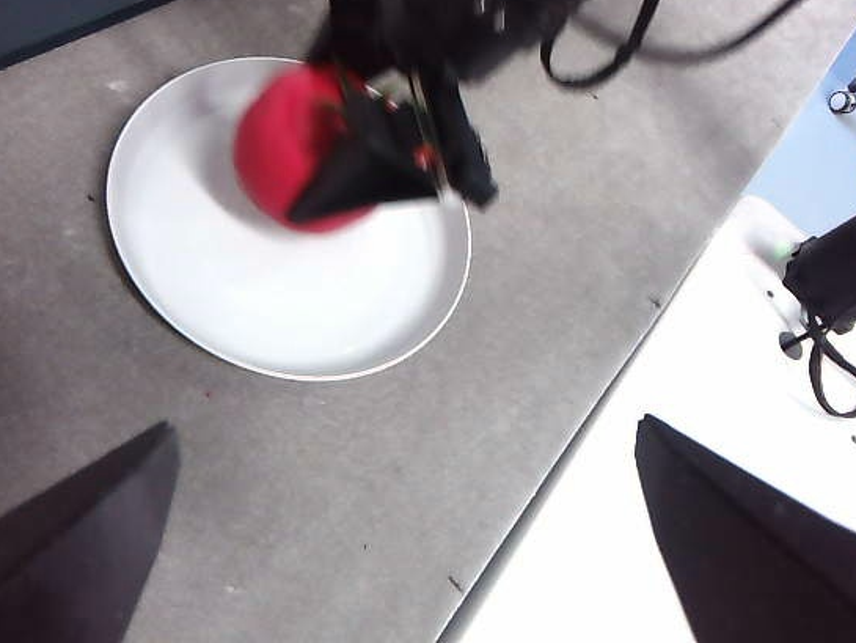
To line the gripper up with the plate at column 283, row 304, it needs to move 2.5 in to the left.
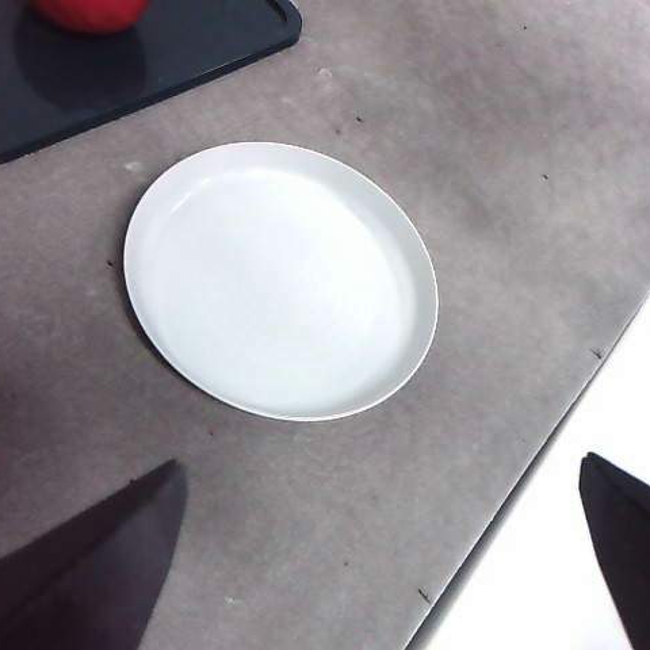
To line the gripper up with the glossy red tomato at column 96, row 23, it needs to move 7.0 in to the left.
